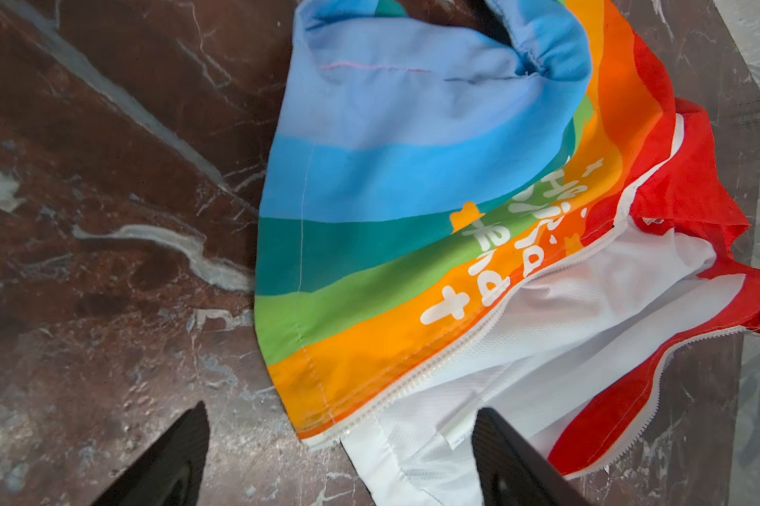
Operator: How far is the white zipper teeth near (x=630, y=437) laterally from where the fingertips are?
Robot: right by 22.5 centimeters
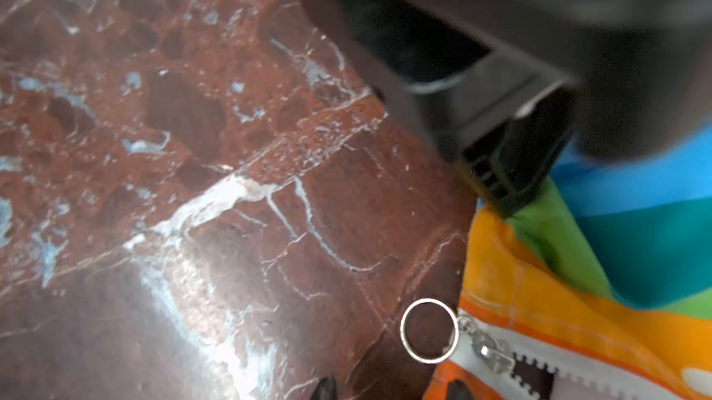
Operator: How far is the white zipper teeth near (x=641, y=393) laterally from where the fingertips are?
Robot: right by 7.8 centimeters
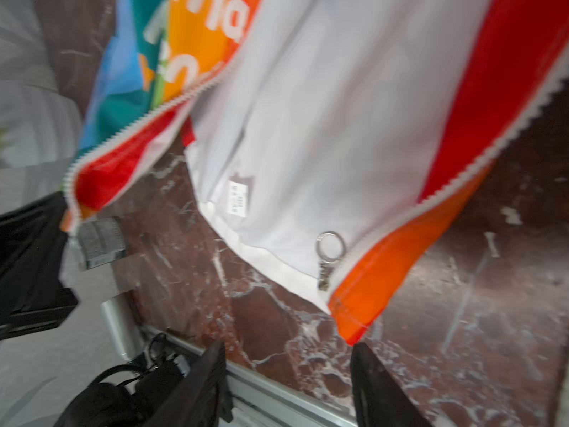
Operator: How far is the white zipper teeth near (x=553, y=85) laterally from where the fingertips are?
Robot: right by 7.9 centimeters
